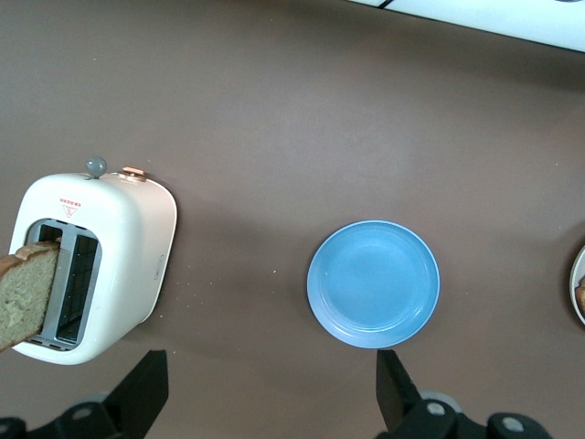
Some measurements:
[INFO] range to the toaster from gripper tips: 30.5 centimetres
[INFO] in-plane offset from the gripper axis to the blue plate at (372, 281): right 13.0 centimetres, down 6.2 centimetres
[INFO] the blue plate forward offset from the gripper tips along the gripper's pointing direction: 38.6 centimetres
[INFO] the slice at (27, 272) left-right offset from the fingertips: left 27.0 centimetres
